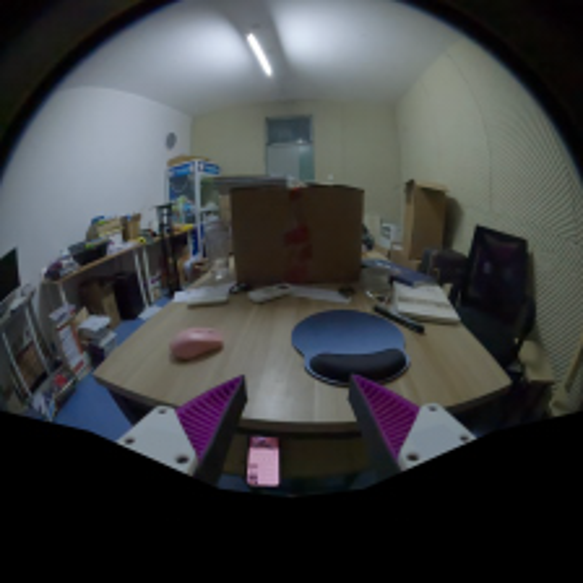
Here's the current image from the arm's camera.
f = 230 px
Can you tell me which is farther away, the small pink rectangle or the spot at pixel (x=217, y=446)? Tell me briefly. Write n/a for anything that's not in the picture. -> Farther: the small pink rectangle
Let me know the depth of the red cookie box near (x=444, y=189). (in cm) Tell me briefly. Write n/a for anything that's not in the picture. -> n/a
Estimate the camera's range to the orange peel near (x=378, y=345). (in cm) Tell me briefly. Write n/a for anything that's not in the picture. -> n/a
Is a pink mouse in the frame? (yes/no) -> yes
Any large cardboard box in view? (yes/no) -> yes
